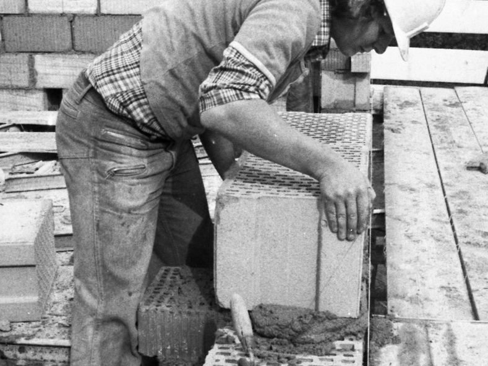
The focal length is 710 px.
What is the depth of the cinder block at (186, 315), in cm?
211.3
